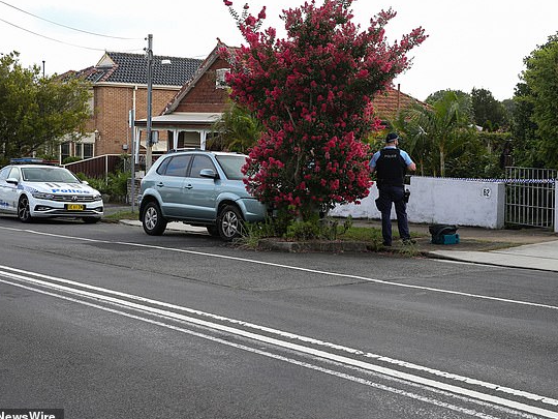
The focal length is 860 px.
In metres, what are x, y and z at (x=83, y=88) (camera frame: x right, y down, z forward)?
(-8.22, -5.08, 36.07)

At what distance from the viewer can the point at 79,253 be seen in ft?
44.5

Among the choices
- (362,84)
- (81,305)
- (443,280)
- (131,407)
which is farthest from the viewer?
(362,84)

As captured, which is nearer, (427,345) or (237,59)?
(427,345)

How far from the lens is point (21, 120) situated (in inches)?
1296

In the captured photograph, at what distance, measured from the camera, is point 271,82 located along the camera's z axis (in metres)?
14.9

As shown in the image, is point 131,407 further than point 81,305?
No

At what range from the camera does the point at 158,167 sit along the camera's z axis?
18047mm

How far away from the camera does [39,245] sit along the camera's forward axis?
48.7ft

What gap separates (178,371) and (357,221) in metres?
15.7

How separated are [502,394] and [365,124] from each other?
32.7ft

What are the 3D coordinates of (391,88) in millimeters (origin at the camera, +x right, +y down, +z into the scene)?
(1990, -2146, 15276)

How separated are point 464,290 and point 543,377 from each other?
4.29 m

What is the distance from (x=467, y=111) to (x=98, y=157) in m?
20.2

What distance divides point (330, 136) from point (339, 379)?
9.25 m

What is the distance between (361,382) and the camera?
584 centimetres

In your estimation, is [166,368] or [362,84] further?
[362,84]

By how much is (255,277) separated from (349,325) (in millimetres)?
3354

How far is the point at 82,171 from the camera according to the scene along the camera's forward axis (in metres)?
37.9

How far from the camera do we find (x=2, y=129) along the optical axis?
33.3 m

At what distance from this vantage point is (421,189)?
20.7 m

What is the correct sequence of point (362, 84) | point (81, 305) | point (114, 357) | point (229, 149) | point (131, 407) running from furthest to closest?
1. point (229, 149)
2. point (362, 84)
3. point (81, 305)
4. point (114, 357)
5. point (131, 407)

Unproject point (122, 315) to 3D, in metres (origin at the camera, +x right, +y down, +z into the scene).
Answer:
(-1.48, 1.00, 8.15)
